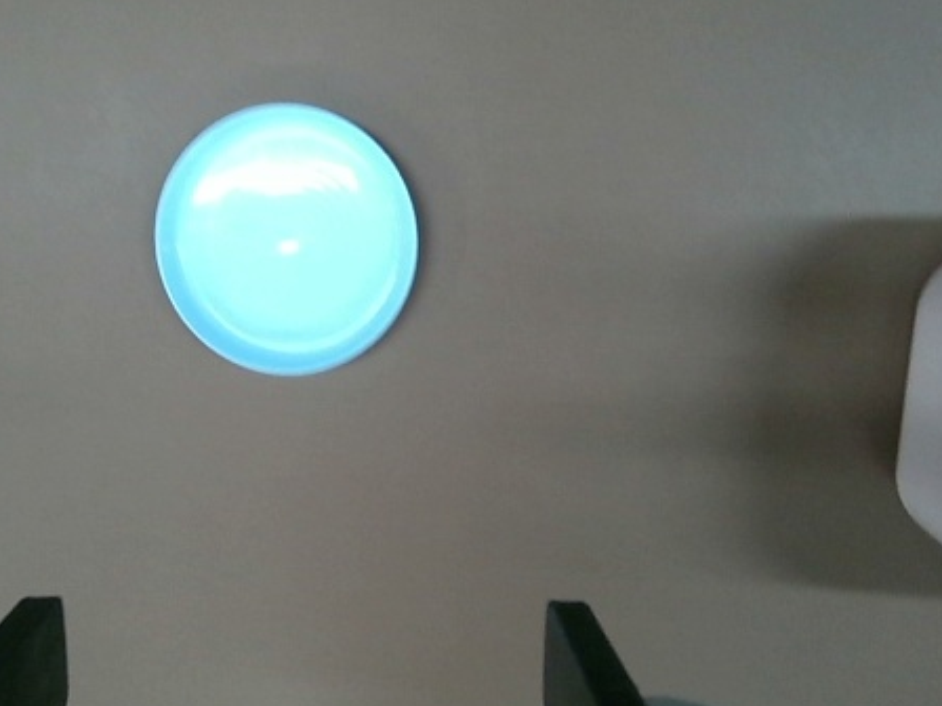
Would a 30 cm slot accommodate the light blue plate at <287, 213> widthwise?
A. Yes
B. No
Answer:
A
